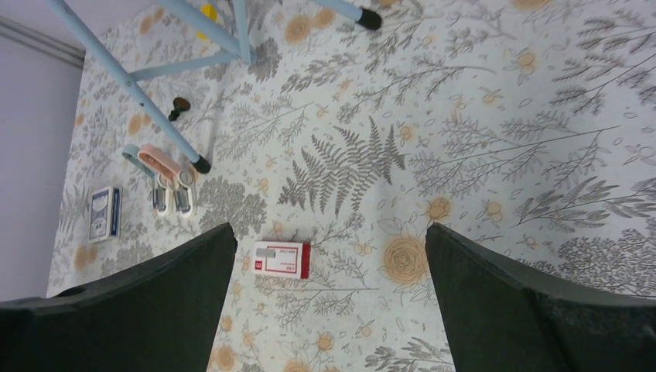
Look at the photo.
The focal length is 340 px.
Depth to the spot at pixel (262, 84), please.
(A) 11.5 cm (B) 22.6 cm (C) 5.9 cm (D) 44.3 cm
D
Depth to the spot at pixel (14, 163), please.
(A) 104.3 cm (B) 66.9 cm
B
Depth to the spot at pixel (320, 298), please.
(A) 34.6 cm (B) 56.5 cm (C) 92.3 cm (D) 150.8 cm
A
Depth to the spot at pixel (517, 200), please.
(A) 27.1 cm (B) 42.5 cm
A
Depth to the spot at pixel (18, 84), please.
(A) 48.5 cm (B) 68.7 cm
B
Depth to the spot at pixel (415, 318), please.
(A) 29.5 cm (B) 14.4 cm
A
